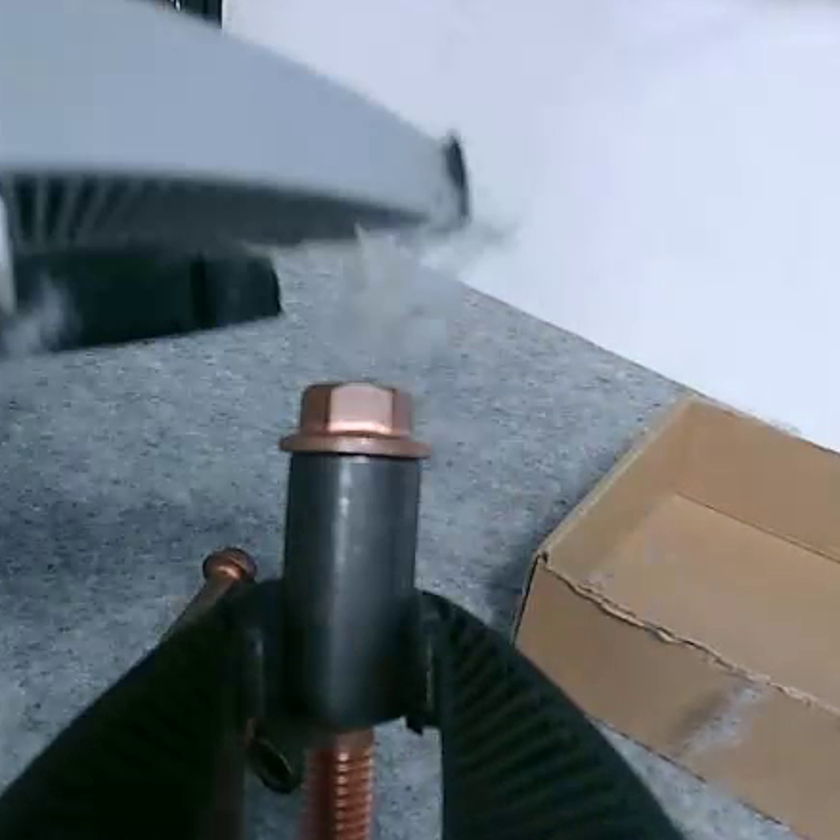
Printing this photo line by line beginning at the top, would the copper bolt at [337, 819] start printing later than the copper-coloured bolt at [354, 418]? yes
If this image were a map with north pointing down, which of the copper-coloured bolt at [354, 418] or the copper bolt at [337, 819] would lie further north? the copper bolt
